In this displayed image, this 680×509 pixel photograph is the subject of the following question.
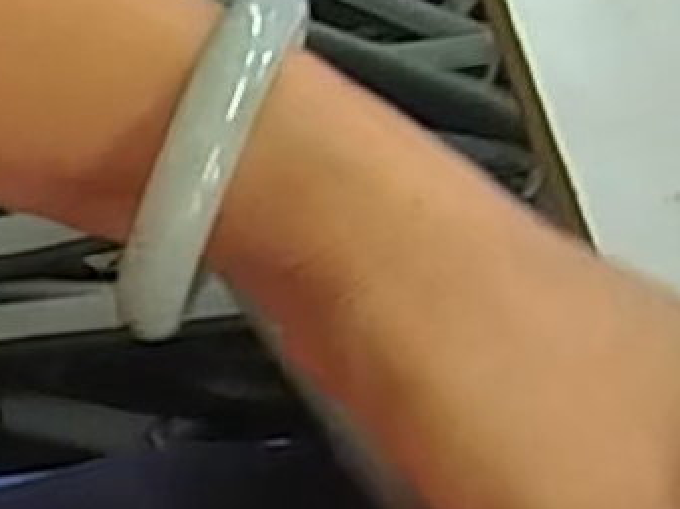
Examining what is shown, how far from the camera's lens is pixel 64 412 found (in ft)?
2.236

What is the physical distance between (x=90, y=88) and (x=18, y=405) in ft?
1.471

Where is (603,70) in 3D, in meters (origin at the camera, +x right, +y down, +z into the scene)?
(0.070, -0.050, 0.413)

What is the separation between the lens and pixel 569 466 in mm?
235

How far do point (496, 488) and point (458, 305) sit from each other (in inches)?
1.10

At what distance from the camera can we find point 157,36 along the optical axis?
24.9cm

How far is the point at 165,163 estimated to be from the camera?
9.61 inches

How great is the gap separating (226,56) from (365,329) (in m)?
0.051

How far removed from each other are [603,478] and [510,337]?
2.4cm

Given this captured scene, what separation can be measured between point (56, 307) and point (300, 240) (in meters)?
0.447

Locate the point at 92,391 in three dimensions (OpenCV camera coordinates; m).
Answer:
(-0.117, 0.065, 0.689)

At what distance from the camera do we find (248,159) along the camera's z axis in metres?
0.246

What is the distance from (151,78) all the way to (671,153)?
197mm

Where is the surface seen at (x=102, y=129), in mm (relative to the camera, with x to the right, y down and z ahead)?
(-41, -22, 252)

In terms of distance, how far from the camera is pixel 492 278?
0.794 feet

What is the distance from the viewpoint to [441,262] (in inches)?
9.49

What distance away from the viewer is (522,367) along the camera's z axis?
237mm

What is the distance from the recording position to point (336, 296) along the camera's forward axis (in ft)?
0.799
